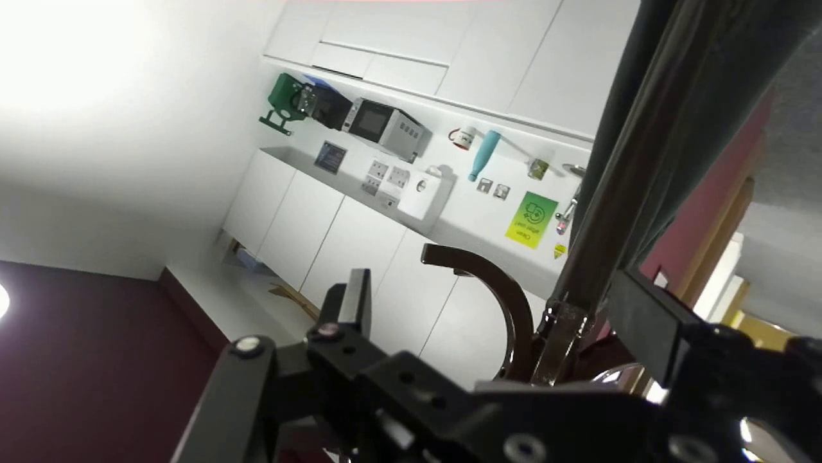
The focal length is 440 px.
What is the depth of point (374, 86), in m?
2.597
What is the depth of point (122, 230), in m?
3.156
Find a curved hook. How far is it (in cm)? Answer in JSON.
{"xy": [440, 256], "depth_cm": 36.3}
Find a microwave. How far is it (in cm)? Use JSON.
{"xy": [377, 123], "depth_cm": 278.0}
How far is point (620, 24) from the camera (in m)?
1.827
